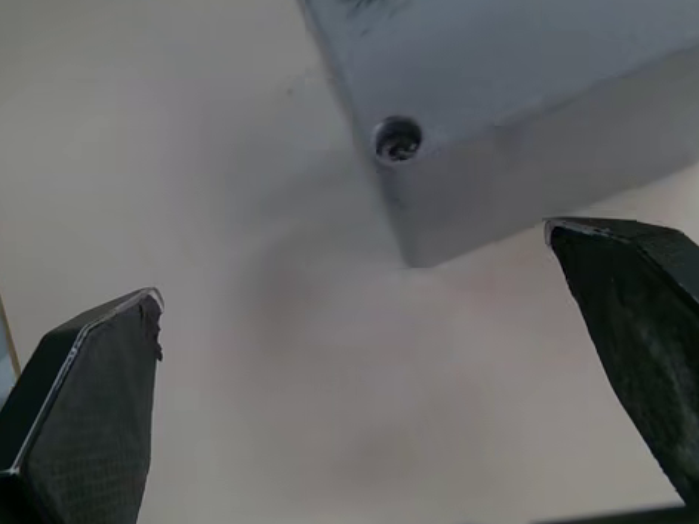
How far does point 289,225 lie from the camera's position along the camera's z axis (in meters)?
0.14

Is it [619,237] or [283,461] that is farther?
[283,461]

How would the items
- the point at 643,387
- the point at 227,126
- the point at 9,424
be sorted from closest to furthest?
the point at 9,424, the point at 643,387, the point at 227,126

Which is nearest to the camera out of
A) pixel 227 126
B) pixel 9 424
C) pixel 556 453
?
pixel 9 424

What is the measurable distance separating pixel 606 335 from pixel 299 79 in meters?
0.10

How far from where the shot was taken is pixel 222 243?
0.14m

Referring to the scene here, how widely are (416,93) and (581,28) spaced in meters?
0.03

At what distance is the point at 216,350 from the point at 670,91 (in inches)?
3.99

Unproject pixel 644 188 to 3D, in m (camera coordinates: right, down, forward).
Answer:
(0.066, -0.016, 0.133)

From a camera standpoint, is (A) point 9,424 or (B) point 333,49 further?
(B) point 333,49

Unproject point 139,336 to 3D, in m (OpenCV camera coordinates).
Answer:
(-0.034, 0.012, 0.092)

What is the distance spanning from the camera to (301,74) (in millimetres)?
155

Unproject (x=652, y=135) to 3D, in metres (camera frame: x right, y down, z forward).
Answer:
(0.055, -0.023, 0.107)

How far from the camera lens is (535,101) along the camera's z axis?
82 millimetres

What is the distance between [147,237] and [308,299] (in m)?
0.05

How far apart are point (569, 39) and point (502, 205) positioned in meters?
0.03

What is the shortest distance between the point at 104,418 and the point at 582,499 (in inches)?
3.35

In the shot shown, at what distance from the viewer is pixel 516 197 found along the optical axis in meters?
0.11

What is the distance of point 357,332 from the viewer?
0.13 m

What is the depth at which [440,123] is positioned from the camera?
0.08 meters

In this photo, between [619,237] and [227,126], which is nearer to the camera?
[619,237]

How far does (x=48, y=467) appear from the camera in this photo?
0.06m

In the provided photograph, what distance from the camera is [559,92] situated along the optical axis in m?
0.08
